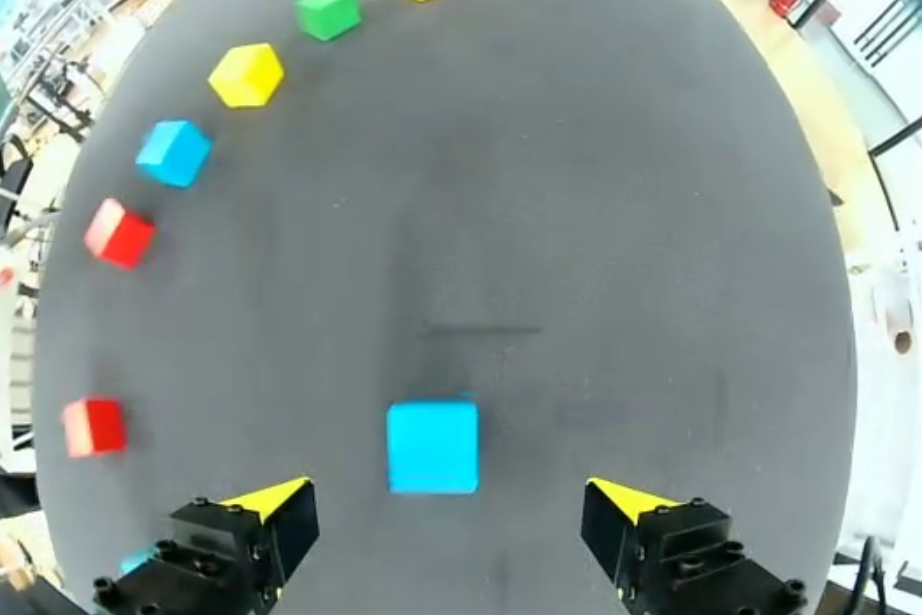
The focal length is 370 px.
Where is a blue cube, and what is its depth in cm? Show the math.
Position in the image: (434, 436)
Opposite edges: (388, 447), (476, 447)
Size in the image = 476 - 388 = 88 px
True size: about 3.0 cm
Distance from the camera = focal length * true size / size in the image = 370 * 3.0 / 88 = 12.6 cm
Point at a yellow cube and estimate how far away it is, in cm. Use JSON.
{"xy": [246, 76], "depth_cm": 13.9}
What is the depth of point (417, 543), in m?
0.149
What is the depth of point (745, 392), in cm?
15.9
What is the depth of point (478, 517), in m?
0.151
